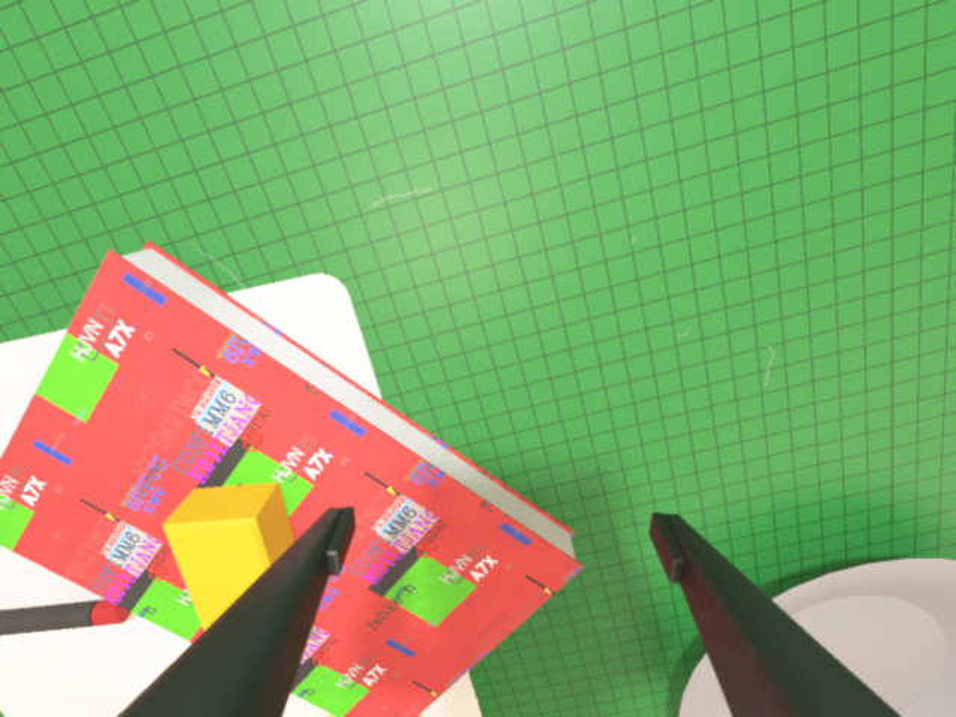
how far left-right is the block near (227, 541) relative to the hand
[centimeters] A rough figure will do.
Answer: Just about 8 cm left.
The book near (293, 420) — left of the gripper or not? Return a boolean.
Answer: True
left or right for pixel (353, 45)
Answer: Left!
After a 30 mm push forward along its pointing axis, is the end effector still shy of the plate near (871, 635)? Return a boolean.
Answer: True
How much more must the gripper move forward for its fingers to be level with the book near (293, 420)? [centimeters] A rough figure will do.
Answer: It's 6 cm.
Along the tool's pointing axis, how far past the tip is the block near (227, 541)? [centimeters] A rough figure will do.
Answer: It's 3 cm.
